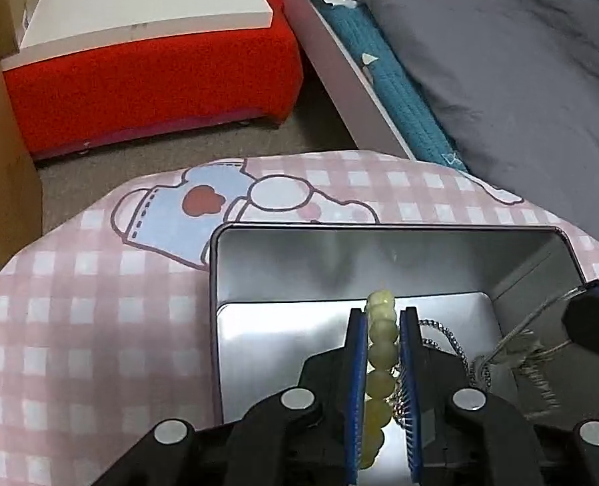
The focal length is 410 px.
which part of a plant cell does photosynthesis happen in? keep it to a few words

the chloroplasts

How far is the spot near (66, 325) from me, looking through this camera? I need it in millimetres. Answer in a sentence.

The spot near (66, 325) lies at roughly 163 millimetres from the camera.

When you look at this photo, can you tell me which of the two, pixel (468, 394) or pixel (515, 383), is positioned farther away from the camera that took it? Answer in a sentence.

Of pixel (468, 394) and pixel (515, 383), the one farther from the camera is pixel (515, 383).

does the camera sit more than 2000 millimetres from pixel (575, 16)
Reply YES or NO.

NO

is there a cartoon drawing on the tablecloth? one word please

yes

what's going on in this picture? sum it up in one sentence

a black gripper with blue-edged jaws is holding a string of yellowish-green beads over a metal container that has some chains in it, on a pink and white cloth.

Tell me how far it is between the spot near (66, 325) and the metal tin near (273, 338). I need it in millimetres. Answer in a sentence.

Taking depth into account, the spot near (66, 325) and the metal tin near (273, 338) are 96 millimetres apart.

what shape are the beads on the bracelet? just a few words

round, like little balls

